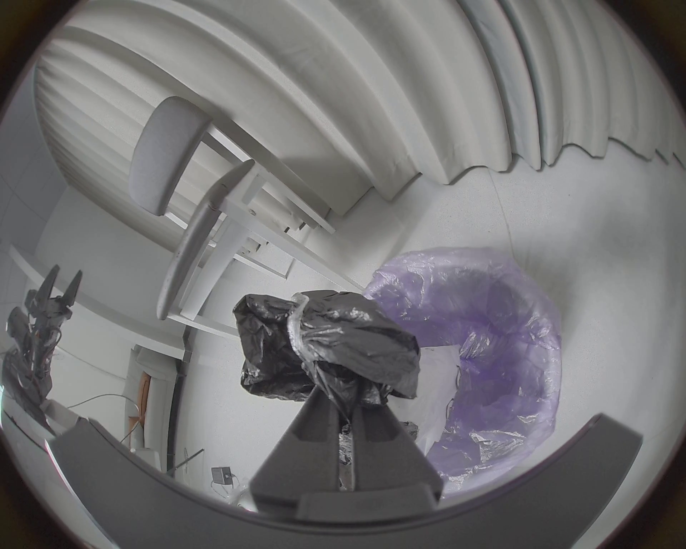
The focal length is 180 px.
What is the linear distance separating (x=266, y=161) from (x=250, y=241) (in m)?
0.907

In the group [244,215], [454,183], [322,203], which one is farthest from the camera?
[322,203]

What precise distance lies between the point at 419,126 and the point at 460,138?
133mm

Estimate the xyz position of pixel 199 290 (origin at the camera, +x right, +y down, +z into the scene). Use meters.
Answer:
(-0.299, 0.033, 0.325)

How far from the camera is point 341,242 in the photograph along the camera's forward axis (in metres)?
0.713

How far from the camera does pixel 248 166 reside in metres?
0.397

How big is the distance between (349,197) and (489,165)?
0.505 metres

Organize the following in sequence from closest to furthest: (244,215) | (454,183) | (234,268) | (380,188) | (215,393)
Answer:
(244,215)
(454,183)
(380,188)
(215,393)
(234,268)

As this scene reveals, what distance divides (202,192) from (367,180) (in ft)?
2.872

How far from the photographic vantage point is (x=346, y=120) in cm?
40.6

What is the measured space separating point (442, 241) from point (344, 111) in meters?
0.430

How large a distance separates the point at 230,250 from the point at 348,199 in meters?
0.540

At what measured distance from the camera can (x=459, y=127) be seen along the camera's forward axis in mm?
348

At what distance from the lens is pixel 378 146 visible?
1.581ft

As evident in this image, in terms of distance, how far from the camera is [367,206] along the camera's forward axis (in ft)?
2.311

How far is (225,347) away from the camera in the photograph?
103.6 cm

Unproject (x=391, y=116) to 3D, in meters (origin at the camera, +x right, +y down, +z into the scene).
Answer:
(0.137, -0.447, 0.413)

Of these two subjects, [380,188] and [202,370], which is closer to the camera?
[380,188]

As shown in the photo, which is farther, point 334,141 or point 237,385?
point 237,385

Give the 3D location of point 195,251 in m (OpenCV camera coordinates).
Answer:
(-0.249, -0.040, 0.260)

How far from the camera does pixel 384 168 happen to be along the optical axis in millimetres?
535

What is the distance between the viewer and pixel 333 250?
0.724 meters

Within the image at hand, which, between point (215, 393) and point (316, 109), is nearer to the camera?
point (316, 109)
